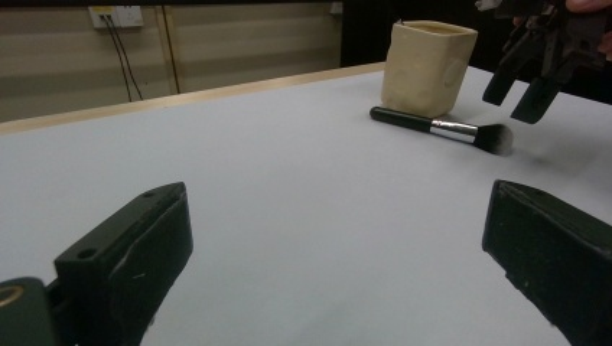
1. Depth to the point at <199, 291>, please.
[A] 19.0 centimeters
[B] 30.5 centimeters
A
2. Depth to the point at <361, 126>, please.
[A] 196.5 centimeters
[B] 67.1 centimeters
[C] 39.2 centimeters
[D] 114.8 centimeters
C
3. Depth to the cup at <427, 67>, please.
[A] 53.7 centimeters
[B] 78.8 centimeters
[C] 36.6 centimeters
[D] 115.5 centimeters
C
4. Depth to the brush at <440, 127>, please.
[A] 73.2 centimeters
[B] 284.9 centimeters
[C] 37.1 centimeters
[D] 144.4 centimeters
C
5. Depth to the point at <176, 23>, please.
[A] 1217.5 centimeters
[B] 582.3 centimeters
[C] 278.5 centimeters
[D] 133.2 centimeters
D
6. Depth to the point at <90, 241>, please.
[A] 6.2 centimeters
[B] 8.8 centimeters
A
